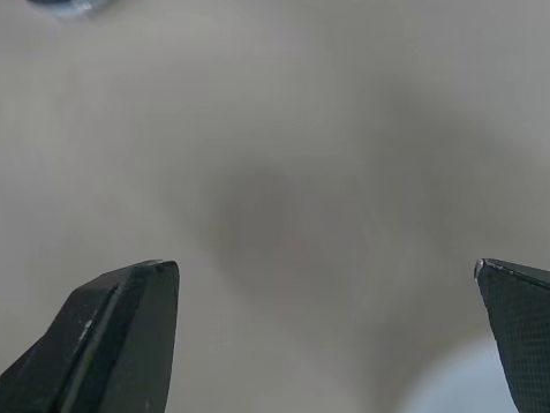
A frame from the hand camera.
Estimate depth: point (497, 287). Roughly 92 millimeters
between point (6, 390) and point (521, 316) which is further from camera Point (521, 316)
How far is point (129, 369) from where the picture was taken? Roughly 66 millimeters
